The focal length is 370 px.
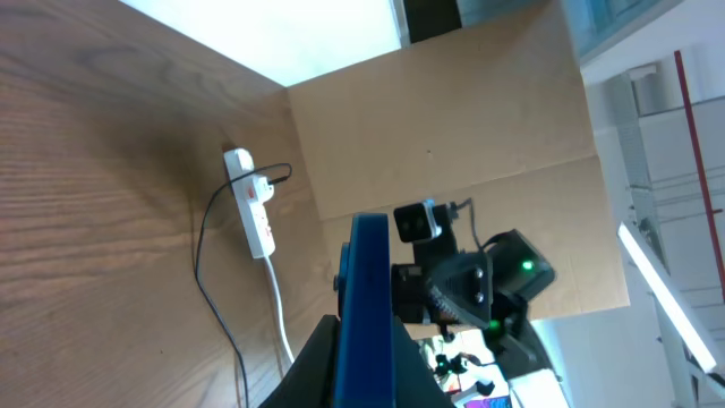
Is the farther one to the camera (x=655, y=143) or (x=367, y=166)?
(x=655, y=143)

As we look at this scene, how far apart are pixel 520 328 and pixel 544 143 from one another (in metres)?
0.660

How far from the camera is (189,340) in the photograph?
483 mm

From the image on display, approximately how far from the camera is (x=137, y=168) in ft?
1.529

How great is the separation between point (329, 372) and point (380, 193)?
98.3cm

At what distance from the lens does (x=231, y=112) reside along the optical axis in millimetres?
739

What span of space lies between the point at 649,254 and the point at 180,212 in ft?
10.882

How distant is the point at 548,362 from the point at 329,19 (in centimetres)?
69.3

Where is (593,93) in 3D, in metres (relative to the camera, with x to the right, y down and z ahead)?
(1.905, -0.929, 3.052)

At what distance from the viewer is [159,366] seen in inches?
16.78

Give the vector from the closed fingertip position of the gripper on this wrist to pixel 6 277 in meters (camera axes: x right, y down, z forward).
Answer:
(-0.295, 0.026, 0.206)

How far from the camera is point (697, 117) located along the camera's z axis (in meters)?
2.456

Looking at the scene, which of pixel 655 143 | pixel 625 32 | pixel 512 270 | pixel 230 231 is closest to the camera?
pixel 512 270

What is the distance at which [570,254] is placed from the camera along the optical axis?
0.954 metres

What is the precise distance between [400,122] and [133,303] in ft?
2.561

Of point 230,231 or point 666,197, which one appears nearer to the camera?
point 230,231

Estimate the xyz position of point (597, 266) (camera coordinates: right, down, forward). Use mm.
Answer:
(600, 161, 943)

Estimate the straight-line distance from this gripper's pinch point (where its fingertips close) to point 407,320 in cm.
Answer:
29.2

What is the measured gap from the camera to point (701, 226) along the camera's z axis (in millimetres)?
2593

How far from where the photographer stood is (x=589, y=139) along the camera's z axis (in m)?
0.910

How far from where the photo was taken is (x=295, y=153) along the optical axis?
103.2 centimetres

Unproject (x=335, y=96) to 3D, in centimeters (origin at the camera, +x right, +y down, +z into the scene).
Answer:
(-8.4, -30.7, 105.3)

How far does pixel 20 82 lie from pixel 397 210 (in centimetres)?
38.8

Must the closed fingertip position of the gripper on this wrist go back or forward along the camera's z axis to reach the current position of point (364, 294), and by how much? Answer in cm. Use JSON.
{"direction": "back", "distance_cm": 1.8}

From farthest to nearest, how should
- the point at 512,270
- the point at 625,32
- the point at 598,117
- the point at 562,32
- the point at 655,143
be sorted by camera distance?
the point at 598,117 → the point at 655,143 → the point at 625,32 → the point at 562,32 → the point at 512,270

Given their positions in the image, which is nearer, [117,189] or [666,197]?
[117,189]

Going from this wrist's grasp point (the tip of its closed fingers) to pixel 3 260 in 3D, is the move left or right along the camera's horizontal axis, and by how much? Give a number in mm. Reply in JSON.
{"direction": "left", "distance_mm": 299}
